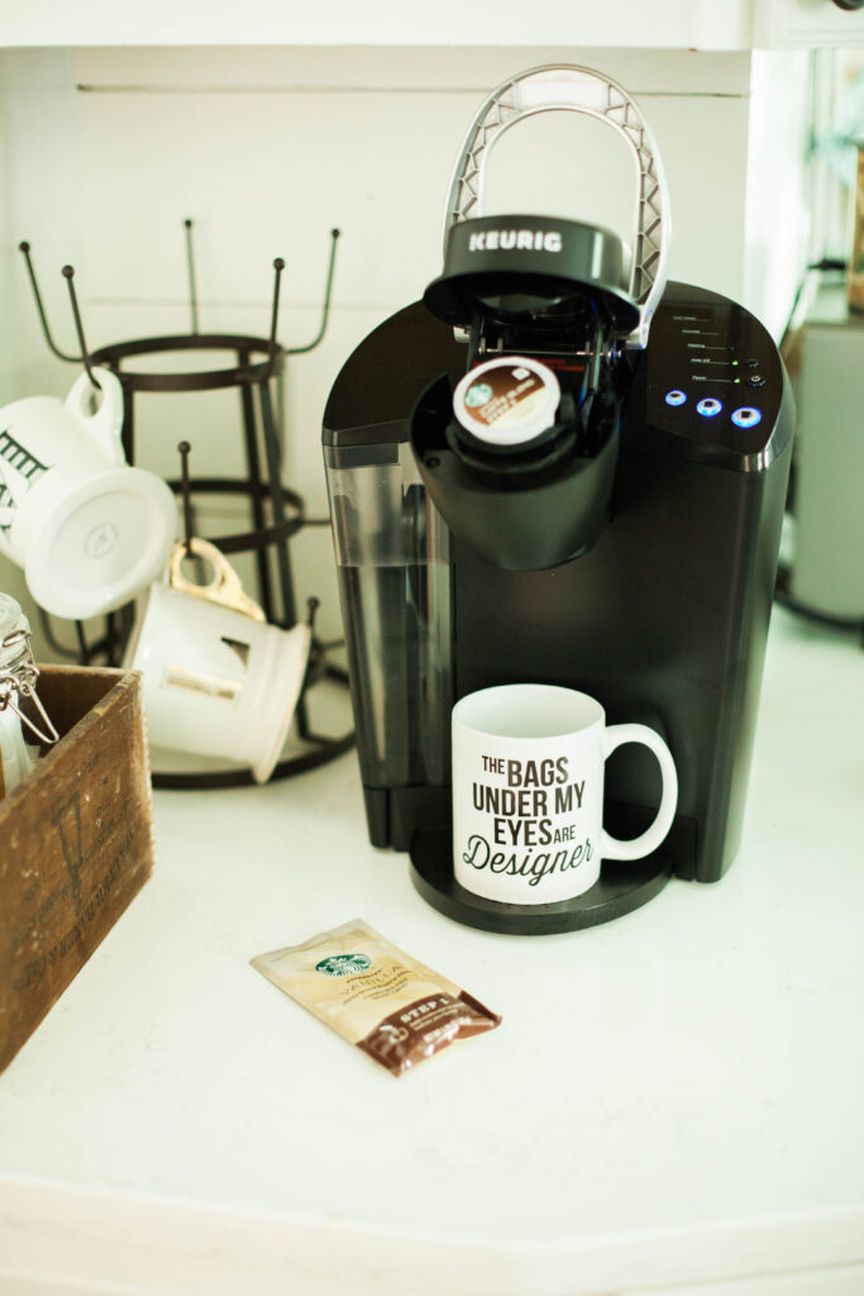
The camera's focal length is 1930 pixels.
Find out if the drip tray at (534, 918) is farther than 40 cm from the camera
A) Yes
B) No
A

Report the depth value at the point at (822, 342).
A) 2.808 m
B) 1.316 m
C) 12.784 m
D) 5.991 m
B

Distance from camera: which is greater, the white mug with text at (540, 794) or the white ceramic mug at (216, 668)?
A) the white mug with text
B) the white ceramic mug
B

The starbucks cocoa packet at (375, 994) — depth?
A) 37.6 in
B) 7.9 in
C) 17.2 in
A

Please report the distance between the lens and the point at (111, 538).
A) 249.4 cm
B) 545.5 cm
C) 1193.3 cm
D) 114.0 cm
D

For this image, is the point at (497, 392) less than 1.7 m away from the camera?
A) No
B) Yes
B

